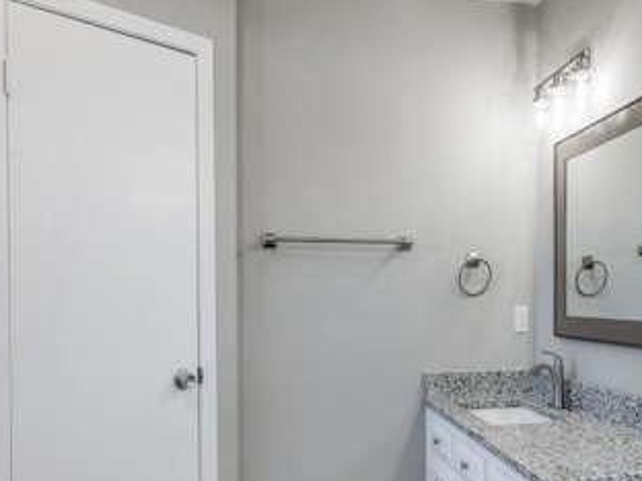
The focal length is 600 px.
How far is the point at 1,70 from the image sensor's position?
75.6 inches

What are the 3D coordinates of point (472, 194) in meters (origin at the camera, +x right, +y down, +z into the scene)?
(0.66, -0.19, 2.53)

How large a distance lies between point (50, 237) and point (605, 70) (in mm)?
1915

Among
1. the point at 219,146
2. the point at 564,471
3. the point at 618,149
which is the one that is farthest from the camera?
the point at 219,146

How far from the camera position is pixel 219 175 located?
7.57 feet

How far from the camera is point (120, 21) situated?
2.14m

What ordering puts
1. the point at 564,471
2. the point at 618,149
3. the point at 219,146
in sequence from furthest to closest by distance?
the point at 219,146, the point at 618,149, the point at 564,471

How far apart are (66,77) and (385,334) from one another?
1.44 metres

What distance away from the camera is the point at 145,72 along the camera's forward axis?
7.14 feet

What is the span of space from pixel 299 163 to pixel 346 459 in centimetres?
123

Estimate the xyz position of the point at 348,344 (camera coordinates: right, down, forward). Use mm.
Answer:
(125, 435, 2436)

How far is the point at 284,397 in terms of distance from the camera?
240 cm

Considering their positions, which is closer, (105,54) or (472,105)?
(105,54)

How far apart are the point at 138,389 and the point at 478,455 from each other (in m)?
1.15

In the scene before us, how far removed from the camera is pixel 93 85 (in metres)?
2.07

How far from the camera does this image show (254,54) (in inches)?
98.5

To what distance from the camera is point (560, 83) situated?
2237mm

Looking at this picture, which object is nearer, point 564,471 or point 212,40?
point 564,471

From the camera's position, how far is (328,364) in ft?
7.95

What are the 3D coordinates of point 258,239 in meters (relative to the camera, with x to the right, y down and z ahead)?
(-0.23, 0.01, 2.43)

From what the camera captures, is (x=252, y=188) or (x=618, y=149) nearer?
(x=618, y=149)

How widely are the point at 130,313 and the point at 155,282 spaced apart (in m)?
0.13

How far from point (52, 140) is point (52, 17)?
0.38 meters
